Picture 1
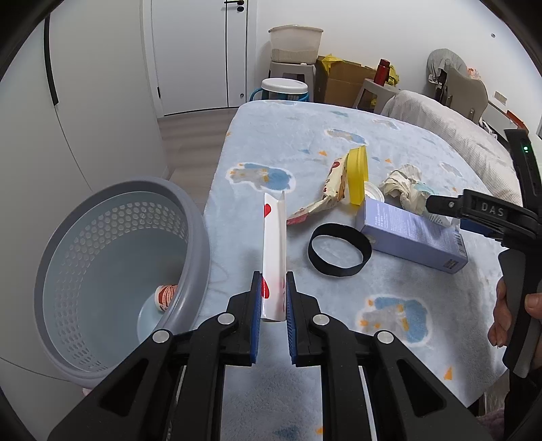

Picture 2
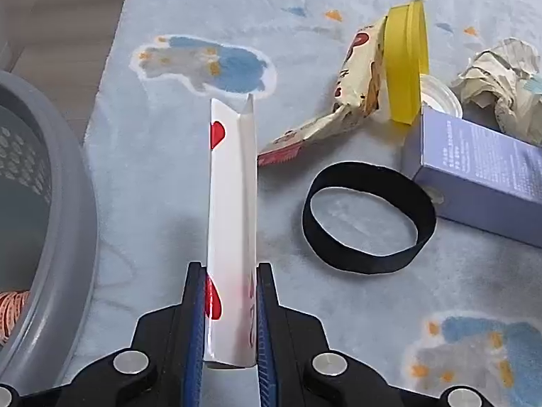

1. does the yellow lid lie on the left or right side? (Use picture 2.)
right
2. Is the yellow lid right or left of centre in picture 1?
right
